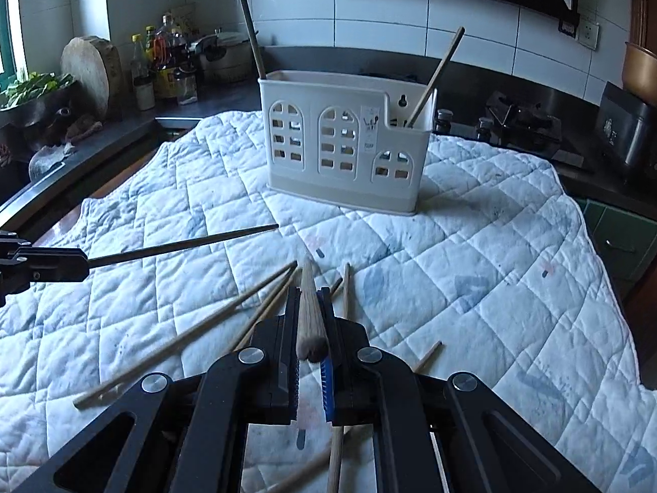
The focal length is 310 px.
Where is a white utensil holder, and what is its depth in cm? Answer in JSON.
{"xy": [340, 144], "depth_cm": 32.7}
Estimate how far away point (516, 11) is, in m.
0.687
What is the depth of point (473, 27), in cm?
79.1
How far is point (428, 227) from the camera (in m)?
0.334
